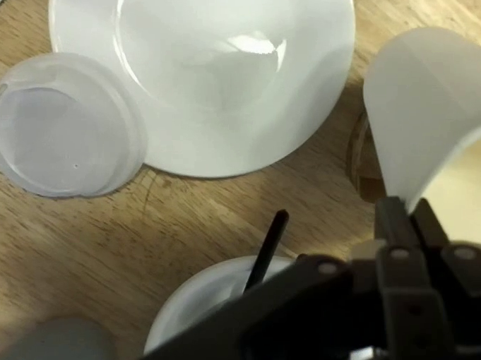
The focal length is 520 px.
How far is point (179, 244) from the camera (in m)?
0.34
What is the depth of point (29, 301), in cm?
33.2
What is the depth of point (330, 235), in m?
0.34
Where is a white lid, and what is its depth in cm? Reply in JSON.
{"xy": [63, 122], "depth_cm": 28.3}
